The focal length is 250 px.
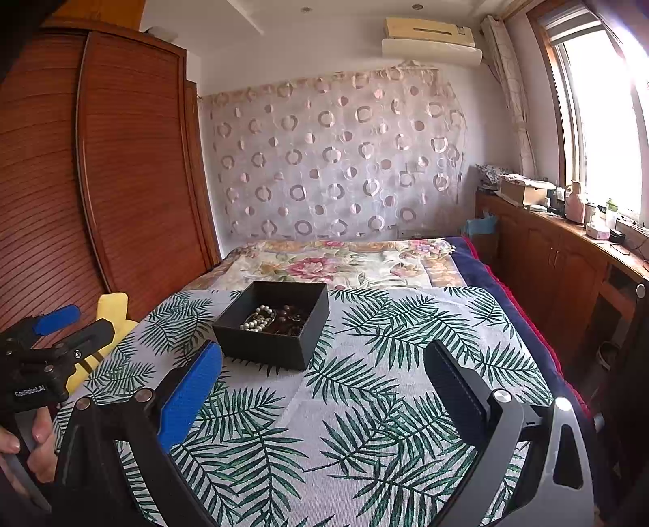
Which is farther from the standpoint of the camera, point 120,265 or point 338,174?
point 338,174

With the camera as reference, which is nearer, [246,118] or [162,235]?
[162,235]

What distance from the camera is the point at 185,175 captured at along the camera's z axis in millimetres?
1171

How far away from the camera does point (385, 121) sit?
1735 millimetres

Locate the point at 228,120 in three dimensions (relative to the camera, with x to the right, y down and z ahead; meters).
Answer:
(-0.869, -1.414, 1.870)

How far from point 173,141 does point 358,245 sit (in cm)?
122.4

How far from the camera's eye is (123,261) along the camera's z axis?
2.566ft

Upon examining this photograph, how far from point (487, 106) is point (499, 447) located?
2530 millimetres

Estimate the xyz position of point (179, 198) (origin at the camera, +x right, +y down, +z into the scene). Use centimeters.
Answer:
(-77.5, -40.4, 114.1)

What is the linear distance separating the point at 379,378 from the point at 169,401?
25.0 centimetres

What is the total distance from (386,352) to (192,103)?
2.477m

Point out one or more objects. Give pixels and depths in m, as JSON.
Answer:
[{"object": "box", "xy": [263, 344], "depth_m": 0.287}, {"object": "pearls", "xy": [256, 319], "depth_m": 0.363}]

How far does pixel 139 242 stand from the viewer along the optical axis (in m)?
0.879

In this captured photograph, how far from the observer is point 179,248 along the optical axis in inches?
45.65

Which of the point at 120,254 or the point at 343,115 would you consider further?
the point at 343,115

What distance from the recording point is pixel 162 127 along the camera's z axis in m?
0.917

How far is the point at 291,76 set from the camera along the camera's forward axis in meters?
1.663

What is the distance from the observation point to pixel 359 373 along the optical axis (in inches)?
10.97
